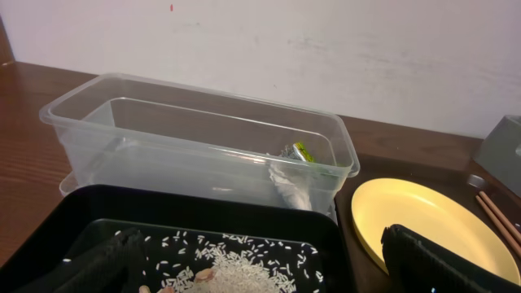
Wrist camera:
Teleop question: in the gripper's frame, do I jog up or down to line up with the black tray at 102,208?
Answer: down
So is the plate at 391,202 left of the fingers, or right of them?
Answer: right
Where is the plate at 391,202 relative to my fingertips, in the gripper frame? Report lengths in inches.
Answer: 7.2 inches right; 6.4 inches down; 9.1 inches forward
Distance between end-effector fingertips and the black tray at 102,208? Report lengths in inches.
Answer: 9.5 inches
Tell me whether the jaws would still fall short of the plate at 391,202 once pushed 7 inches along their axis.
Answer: yes
